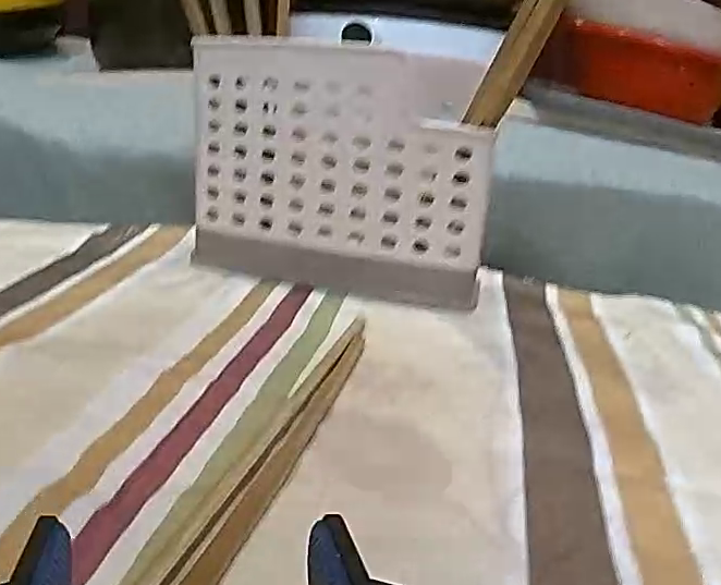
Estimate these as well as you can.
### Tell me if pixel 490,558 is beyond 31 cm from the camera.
nope

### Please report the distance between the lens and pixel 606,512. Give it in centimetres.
about 22.0 cm

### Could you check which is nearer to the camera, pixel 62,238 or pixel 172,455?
pixel 172,455

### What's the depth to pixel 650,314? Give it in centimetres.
about 43.7 cm

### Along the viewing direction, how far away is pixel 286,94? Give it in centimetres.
about 37.8 cm

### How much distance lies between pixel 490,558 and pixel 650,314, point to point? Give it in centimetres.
about 30.2 cm

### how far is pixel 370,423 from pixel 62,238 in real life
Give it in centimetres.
about 31.5 cm

